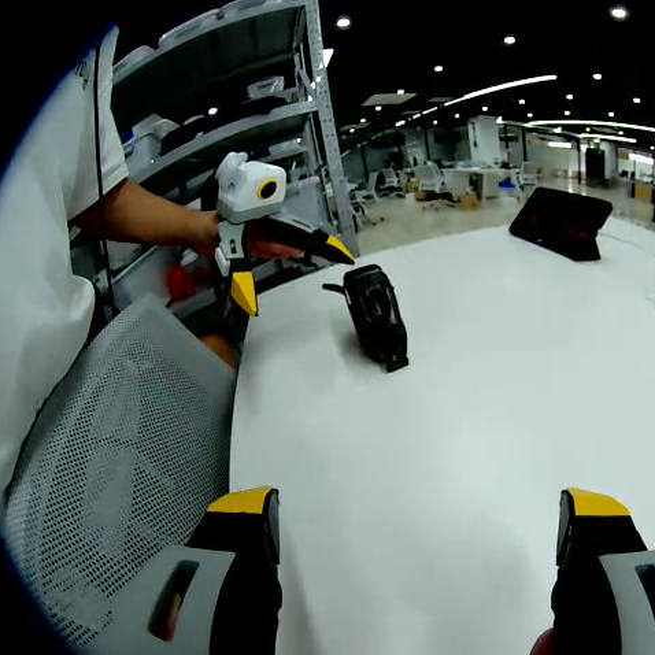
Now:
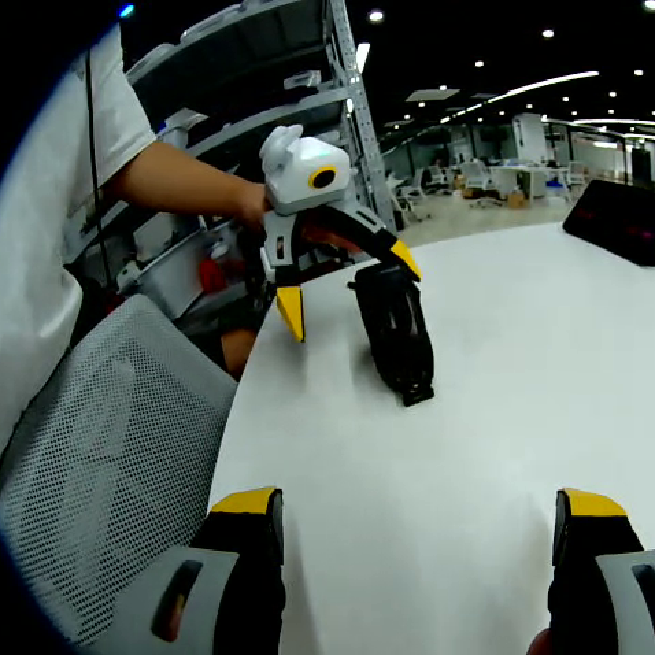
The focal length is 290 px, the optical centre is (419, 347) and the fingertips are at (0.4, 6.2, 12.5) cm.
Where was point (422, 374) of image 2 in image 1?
[399, 350]
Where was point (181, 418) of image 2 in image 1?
[189, 406]
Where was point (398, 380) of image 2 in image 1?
[381, 355]
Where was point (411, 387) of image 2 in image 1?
[392, 359]
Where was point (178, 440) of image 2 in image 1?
[188, 426]
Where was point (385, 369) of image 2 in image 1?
[370, 348]
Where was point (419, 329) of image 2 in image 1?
[396, 317]
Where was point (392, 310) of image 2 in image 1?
[378, 301]
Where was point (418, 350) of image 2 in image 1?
[397, 331]
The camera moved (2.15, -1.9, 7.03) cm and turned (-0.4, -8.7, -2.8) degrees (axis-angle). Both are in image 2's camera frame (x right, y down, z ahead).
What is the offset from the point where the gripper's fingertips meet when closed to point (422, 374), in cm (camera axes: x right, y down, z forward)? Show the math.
Match in image 1: (399, 350)
Lens distortion: small
With the camera's turn undone = (399, 350) rotated by (0.4, 8.7, 2.8) degrees = (443, 348)
Shift in y = 348 - 374 = -26 px
Pixels from centre = 348 - 347 = 1 px
Depth = (focal length * move down - pixels from centre * move ahead) / shift = (290 * (-1.9) - 1 * 7.03) / (-26) = (-551 - 7.03) / (-26) = -558.03 / (-26) = 21.5 cm
Right of the camera = (x - centre x) * depth / focal length = (422 - 419) * 21.5 / 290 = 0.2 cm
Down from the camera = (y - centre y) * depth / focal length = (374 - 347) * 21.5 / 290 = 2.0 cm
From the fingertips = (right, down, depth) - fingertips = (0.2, 2.0, 21.5) - (0.4, 6.2, 12.5) = (-0.2, -4.2, 9.0) cm
Between the fingers? no
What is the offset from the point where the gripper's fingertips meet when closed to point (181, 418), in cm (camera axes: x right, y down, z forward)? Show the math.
Match in image 1: (189, 406)
Lens distortion: too large to triangulate
Estimated depth ≈ 21.2 cm
Right of the camera ≈ -23.9 cm
Down from the camera ≈ 7.2 cm
From the fingertips = (right, down, depth) - fingertips = (-23.9, 7.2, 21.2) - (0.4, 6.2, 12.5) = (-24.3, 1.0, 8.7) cm
Between the fingers? no
